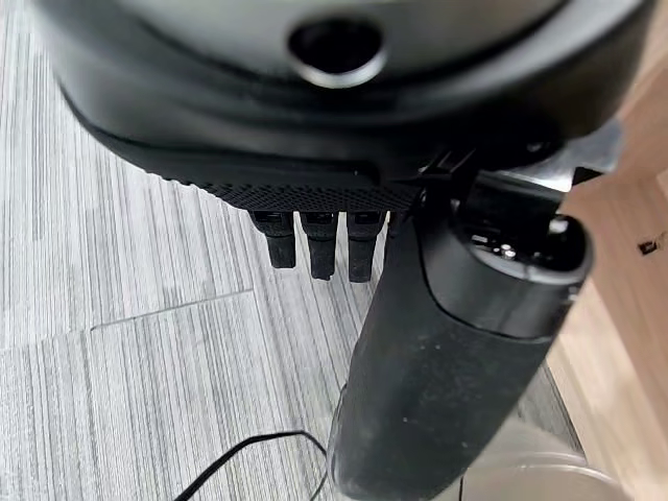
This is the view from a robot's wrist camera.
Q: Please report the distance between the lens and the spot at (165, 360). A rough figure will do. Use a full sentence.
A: The estimated depth of the spot at (165, 360) from the camera is 61 cm.
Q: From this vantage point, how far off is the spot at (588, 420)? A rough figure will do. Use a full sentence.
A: The spot at (588, 420) lies at roughly 55 cm from the camera.
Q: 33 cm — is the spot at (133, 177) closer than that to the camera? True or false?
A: false
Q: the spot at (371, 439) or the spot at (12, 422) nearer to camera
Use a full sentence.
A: Looking at the spot at (371, 439) and the spot at (12, 422), what sits nearer the lens is the spot at (371, 439).
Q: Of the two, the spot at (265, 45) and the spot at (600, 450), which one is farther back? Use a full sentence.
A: Of the spot at (265, 45) and the spot at (600, 450), the one with the larger depth is the spot at (600, 450).
